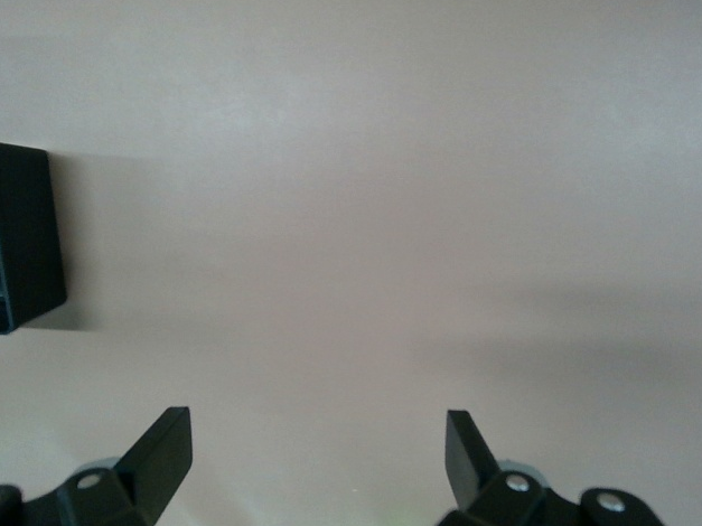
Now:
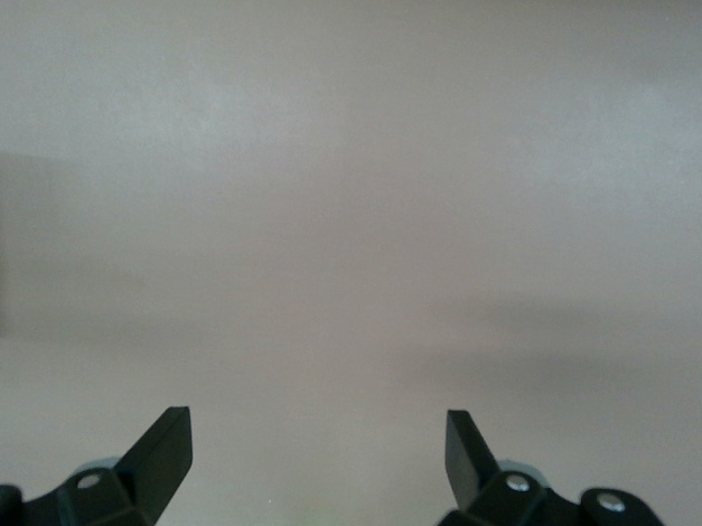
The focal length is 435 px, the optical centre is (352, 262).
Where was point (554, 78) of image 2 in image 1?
[658, 38]
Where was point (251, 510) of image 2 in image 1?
[336, 498]
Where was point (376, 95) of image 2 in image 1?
[458, 72]
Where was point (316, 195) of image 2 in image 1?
[397, 180]
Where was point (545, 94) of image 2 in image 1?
[647, 56]
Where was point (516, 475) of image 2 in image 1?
on the gripper
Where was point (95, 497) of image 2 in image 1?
on the gripper
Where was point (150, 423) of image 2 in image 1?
[237, 412]
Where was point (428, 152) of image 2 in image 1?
[515, 129]
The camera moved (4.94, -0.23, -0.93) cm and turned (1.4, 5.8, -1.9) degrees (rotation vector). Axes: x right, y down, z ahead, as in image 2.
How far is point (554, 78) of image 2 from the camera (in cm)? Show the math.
Match in image 1: (658, 38)
Lens distortion: small
Without the rotation = (658, 38) rotated by (-1.4, -5.8, 1.9) degrees = (600, 73)
Parallax in x = 600 - 554 = 46 px
Pixels from centre = 600 - 352 = 248 px
Depth = (focal length * move right - pixels from centre * move ahead) / parallax = (435 * 4.94 - 248 * (-0.93)) / 46 = (2148.9 - (-230.64)) / 46 = 2379.54 / 46 = 51.7 cm
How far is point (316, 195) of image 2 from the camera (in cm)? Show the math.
Match in image 1: (397, 180)
Lens distortion: small
Without the rotation = (397, 180) rotated by (-1.4, -5.8, 1.9) degrees = (355, 192)
Parallax in x = 355 - 316 = 39 px
Pixels from centre = 355 - 352 = 3 px
Depth = (focal length * move right - pixels from centre * move ahead) / parallax = (435 * 4.94 - 3 * (-0.93)) / 39 = (2148.9 - (-2.79)) / 39 = 2151.69 / 39 = 55.2 cm
